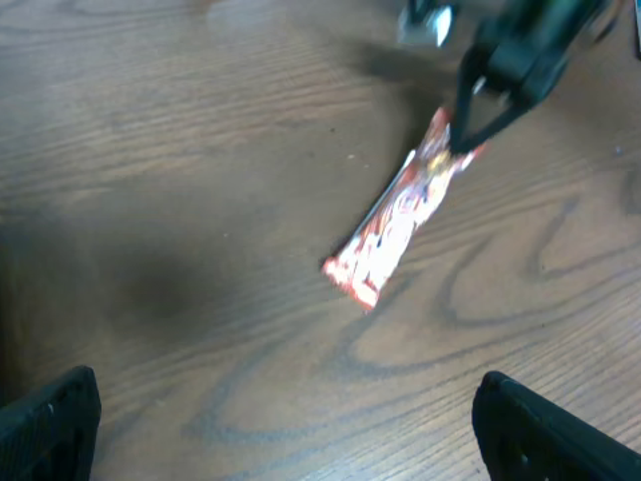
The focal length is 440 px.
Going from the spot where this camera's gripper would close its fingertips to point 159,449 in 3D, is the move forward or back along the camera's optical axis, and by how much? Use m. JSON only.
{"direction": "forward", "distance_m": 0.193}

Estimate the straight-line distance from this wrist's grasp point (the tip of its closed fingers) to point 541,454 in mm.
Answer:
49

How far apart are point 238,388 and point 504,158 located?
34.5 centimetres

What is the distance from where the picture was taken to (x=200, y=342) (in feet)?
1.060

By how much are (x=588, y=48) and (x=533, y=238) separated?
306mm

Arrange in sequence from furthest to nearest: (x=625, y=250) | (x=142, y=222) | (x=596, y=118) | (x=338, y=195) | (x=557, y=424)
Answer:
(x=596, y=118) > (x=625, y=250) > (x=338, y=195) > (x=142, y=222) > (x=557, y=424)

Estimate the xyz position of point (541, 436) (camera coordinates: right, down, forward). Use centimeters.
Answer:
(3.6, 3.2, 7.4)

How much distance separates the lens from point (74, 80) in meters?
0.409

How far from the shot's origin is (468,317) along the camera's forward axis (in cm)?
37.3

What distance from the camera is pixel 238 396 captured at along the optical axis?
0.312m

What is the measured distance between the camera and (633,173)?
48.2 centimetres

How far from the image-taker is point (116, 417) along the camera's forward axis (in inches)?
11.46

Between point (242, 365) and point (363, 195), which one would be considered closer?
point (242, 365)

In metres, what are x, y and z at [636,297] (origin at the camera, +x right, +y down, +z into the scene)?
(0.287, 0.052, 0.414)

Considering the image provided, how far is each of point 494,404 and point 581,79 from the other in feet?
1.859

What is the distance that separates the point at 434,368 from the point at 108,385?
246mm

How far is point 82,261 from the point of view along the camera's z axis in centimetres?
33.4

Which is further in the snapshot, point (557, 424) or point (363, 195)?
point (363, 195)

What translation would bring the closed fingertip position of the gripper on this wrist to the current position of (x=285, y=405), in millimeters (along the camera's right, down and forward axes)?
(-18, 87, 220)

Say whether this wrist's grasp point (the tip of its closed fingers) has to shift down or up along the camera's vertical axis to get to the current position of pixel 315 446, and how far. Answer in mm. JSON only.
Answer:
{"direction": "down", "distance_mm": 113}

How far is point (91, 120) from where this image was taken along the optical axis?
39.3 cm

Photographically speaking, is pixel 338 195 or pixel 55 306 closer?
pixel 55 306

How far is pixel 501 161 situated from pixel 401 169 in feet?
0.364

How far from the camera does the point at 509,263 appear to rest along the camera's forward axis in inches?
15.91

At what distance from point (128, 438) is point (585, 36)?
674 mm

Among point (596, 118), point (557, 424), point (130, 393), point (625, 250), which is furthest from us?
point (596, 118)

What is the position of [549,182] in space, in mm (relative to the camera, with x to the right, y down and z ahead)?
(230, -59, 455)
